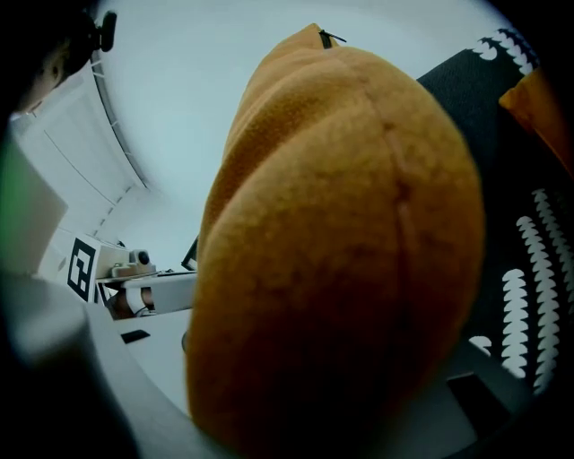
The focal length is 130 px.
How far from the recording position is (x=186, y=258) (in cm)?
105.3

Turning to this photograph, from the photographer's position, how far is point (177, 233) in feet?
5.778

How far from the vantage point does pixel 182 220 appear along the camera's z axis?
182.8 cm
